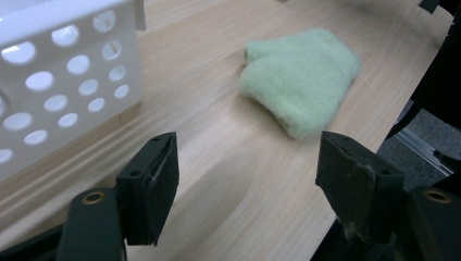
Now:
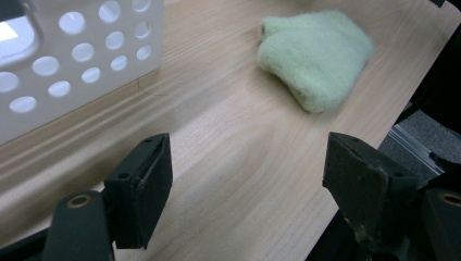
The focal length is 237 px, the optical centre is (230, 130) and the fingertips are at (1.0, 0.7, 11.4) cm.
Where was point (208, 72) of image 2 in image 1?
[190, 101]
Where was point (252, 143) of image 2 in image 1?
[235, 174]
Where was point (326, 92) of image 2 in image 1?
[309, 120]
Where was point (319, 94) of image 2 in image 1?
[301, 121]
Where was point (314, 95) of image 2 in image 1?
[296, 123]
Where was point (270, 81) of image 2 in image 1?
[253, 106]
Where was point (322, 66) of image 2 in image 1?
[304, 92]
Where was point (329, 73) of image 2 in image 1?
[312, 99]
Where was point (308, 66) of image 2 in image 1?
[289, 93]
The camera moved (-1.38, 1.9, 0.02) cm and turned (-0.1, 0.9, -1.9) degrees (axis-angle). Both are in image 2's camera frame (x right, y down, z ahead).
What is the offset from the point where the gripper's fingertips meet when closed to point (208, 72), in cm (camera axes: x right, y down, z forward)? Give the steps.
Match in image 1: (190, 101)
Lens distortion: small
Without the rotation = (190, 101) rotated by (0.1, -0.9, 1.9) degrees = (187, 99)
Disparity in y = 99 - 72 = 27 px
Pixels from centre = 99 - 130 = -31 px
Depth = (focal length · move down - pixels from centre · move ahead) / disparity = (237 · 1.9 - (-31) · 0.02) / 27 = (450.3 - (-0.62)) / 27 = 450.92 / 27 = 16.7 cm
Right of the camera = (x - centre x) · depth / focal length = (208 - 230) · 16.7 / 237 = -1.6 cm
Down from the camera = (y - centre y) · depth / focal length = (72 - 130) · 16.7 / 237 = -4.1 cm
From the fingertips = (right, down, depth) - fingertips = (-1.6, -4.1, 16.7) - (1.0, 0.7, 11.4) = (-2.6, -4.8, 5.3) cm
Would the fingertips close on that exact spot? no
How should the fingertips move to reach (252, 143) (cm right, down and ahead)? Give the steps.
Match in image 1: (235, 174)
Lens distortion: small
Without the rotation = (235, 174) rotated by (0.1, -0.9, 1.9) degrees = (230, 174)
Disparity in y = 174 - 143 = 31 px
Pixels from centre = 174 - 130 = 44 px
Depth = (focal length · move down - pixels from centre · move ahead) / disparity = (237 · 1.9 - 44 · 0.02) / 31 = (450.3 - 0.88) / 31 = 449.42 / 31 = 14.5 cm
Right of the camera = (x - centre x) · depth / focal length = (252 - 230) · 14.5 / 237 = 1.3 cm
Down from the camera = (y - centre y) · depth / focal length = (143 - 130) · 14.5 / 237 = 0.8 cm
From the fingertips = (right, down, depth) - fingertips = (1.3, 0.8, 14.5) - (1.0, 0.7, 11.4) = (0.3, 0.1, 3.1) cm
Would the fingertips close on that exact spot? no
